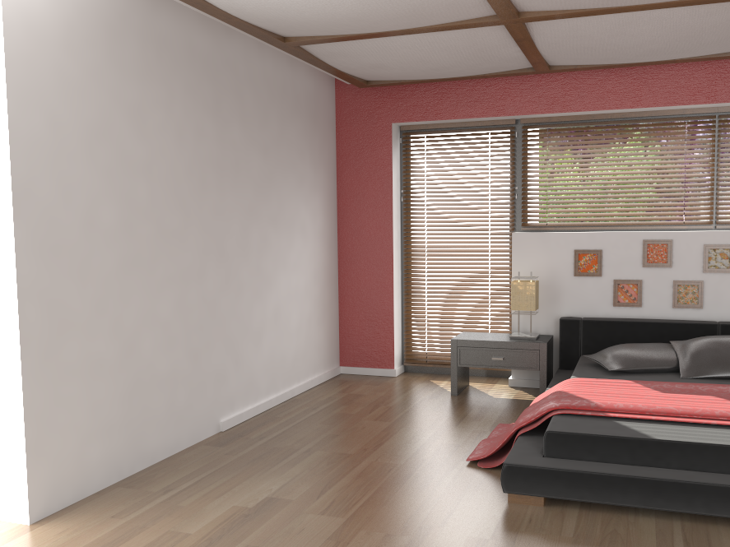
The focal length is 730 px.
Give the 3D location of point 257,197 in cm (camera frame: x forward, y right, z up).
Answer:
(494, -72, 51)

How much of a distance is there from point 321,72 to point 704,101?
288 centimetres

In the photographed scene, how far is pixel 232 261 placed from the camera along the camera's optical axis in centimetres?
465

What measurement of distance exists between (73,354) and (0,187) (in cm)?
81

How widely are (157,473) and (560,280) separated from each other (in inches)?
127

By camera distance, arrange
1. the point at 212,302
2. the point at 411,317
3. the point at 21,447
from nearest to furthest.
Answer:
the point at 21,447 < the point at 212,302 < the point at 411,317

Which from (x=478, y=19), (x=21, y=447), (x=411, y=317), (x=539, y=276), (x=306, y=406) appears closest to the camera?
(x=21, y=447)

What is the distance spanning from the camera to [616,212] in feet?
18.5

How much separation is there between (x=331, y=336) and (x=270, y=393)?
3.63ft

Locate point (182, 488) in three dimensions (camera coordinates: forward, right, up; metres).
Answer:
(3.54, -0.89, -1.04)

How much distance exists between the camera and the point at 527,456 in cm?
334

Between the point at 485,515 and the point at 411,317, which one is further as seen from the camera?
the point at 411,317

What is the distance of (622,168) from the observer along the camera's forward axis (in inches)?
218

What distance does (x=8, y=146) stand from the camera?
303 centimetres

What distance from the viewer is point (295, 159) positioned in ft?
17.9

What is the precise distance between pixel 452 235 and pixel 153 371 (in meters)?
2.94

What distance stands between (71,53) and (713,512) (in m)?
3.41

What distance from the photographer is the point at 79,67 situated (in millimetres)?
3400

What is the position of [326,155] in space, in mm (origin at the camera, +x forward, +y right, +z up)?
(5992, -315, 967)

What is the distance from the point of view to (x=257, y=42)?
4.92 meters

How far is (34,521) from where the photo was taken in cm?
315

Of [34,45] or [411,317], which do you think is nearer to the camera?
[34,45]

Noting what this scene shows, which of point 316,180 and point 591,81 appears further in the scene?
point 316,180
